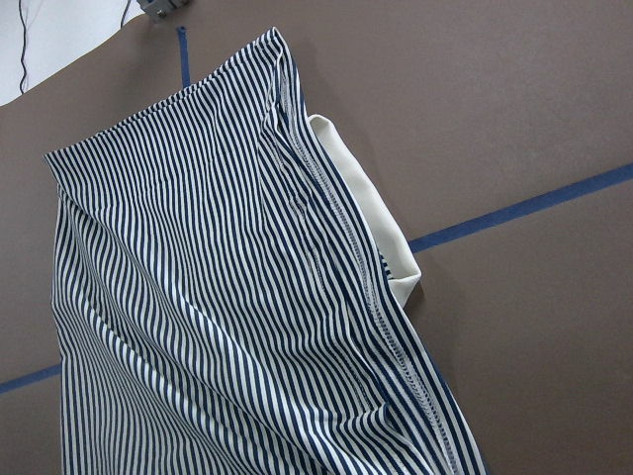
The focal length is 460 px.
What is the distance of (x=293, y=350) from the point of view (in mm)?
334

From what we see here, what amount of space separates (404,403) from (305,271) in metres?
0.119

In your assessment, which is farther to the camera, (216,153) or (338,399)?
(216,153)

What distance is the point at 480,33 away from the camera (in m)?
0.362

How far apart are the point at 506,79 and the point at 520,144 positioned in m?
0.056

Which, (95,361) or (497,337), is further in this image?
(95,361)

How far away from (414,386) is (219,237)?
206mm

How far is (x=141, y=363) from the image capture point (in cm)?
36.9

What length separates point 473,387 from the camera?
0.926 feet

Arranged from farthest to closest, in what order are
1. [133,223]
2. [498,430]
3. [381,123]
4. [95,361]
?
[133,223] → [95,361] → [381,123] → [498,430]

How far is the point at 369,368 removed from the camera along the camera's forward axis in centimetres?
29.9

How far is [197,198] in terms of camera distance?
426mm

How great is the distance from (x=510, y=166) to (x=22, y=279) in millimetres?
501

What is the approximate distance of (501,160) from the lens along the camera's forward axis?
0.321 meters

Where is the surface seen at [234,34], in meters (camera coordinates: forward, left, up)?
(0.490, 0.089, 0.216)

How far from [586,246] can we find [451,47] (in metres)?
0.191

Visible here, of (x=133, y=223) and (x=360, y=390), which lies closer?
(x=360, y=390)

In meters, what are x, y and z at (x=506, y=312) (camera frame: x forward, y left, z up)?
(0.288, -0.119, -0.048)

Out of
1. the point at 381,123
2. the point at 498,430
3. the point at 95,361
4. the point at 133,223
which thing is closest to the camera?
the point at 498,430

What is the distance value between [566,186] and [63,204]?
0.487m

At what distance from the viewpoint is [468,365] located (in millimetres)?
288

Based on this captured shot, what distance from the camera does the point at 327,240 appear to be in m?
0.351

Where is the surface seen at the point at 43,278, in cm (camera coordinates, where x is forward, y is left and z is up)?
(48.6, 29.2, -4.5)
